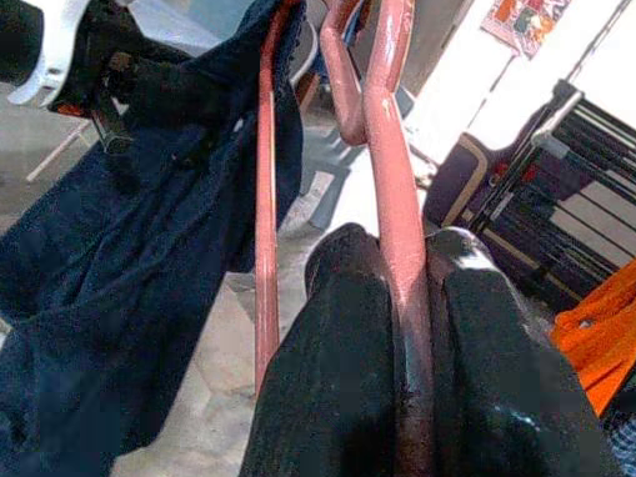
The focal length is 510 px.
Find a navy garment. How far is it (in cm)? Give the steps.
Location: (103, 279)
Endpoints: (40, 200), (214, 296)
Apparent size = sqrt((214 - 40)**2 + (296 - 200)**2) = 199 px
True size ~ 12.3 cm
Distance from the camera = focal length * true size / apparent size = 510 * 12.3 / 199 = 31.5 cm
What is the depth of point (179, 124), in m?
0.289
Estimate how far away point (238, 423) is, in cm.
101.6
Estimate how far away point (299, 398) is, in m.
0.058
